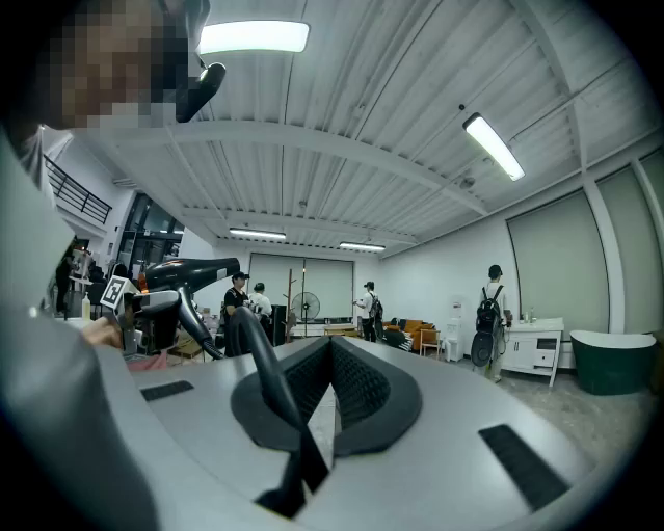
Input: hey which is further back, the surface at <300, 309> or the surface at <461, 248>
Format: JSON
Output: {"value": "surface at <300, 309>"}
Input: hey which is further back, the surface at <339, 183> or the surface at <376, 272>
Format: JSON
Output: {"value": "surface at <376, 272>"}
Input: hey which is further back, the surface at <323, 297> or the surface at <326, 213>
Format: JSON
Output: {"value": "surface at <323, 297>"}
Input: Now find how far the surface at <323, 297> is from the surface at <376, 272>. Report lengths in centimetres. No need to be exact. Format: JSON
Output: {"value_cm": 207}
Input: The surface at <448, 236> — depth? Report lengths in centimetres. No need to be exact. Format: JSON
Output: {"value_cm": 306}
